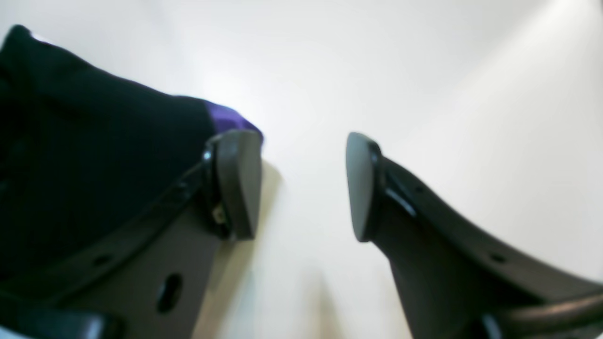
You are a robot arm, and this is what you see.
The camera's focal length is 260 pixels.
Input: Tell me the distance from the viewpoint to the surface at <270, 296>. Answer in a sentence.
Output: The distance from the camera to the surface at <270, 296> comes out to 18.1 cm.
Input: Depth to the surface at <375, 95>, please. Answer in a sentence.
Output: Seen from the camera, the surface at <375, 95> lies at a depth of 23.5 cm.
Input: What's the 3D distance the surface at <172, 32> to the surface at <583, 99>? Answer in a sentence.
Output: The vector from the surface at <172, 32> to the surface at <583, 99> has a length of 40.3 cm.
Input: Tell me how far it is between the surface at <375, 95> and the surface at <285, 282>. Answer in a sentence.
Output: A straight line from the surface at <375, 95> to the surface at <285, 282> would be 17.5 cm long.
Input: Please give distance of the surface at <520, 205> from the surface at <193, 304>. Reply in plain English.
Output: Straight-line distance, the surface at <520, 205> to the surface at <193, 304>: 25.0 cm.
